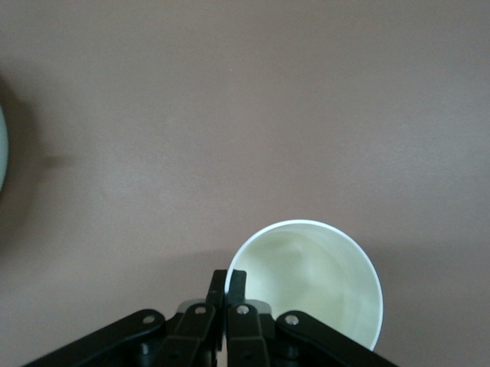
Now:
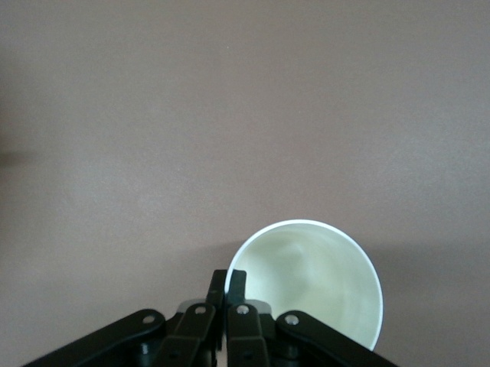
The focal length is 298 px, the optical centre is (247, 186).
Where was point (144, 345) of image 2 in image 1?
on the gripper
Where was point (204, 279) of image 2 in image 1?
[214, 257]
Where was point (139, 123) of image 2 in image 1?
[159, 132]
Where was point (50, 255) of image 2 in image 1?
[89, 240]
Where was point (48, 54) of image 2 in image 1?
[82, 75]
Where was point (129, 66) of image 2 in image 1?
[149, 85]
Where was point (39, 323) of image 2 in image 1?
[82, 293]
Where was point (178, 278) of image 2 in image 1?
[193, 257]
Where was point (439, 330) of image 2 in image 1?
[399, 295]
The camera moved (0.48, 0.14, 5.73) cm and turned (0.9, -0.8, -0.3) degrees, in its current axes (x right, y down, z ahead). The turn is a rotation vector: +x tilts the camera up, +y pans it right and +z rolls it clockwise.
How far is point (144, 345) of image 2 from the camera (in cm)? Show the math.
In image 1: it moves with the camera, so can't triangulate
Estimated depth ~ 10.5 cm
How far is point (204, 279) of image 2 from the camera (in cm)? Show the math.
In image 1: (214, 257)
Lens distortion: small
Without the rotation = (214, 257) rotated by (-0.9, 0.8, 0.3) degrees = (218, 262)
Disparity in y = 262 - 279 = -17 px
Pixels from centre = 262 - 186 = 76 px
Depth = (focal length * move down - pixels from centre * move ahead) / disparity = (298 * 0.14 - 76 * 5.73) / (-17) = (41.72 - 435.48) / (-17) = -393.76 / (-17) = 23.2 cm
